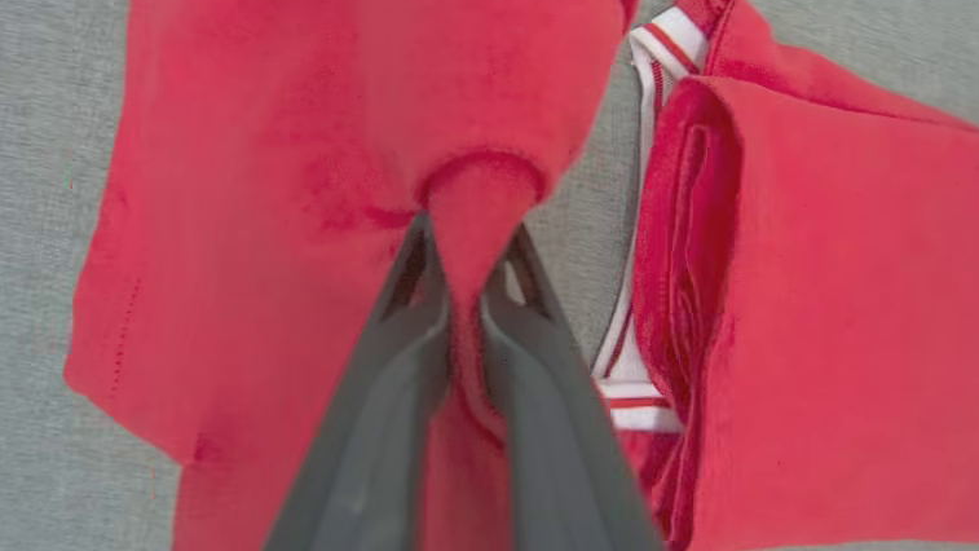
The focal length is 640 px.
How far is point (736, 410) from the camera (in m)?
0.190
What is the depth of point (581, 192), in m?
0.218
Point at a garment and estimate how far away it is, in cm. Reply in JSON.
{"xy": [839, 366], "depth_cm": 20.2}
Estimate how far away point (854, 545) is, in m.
0.239
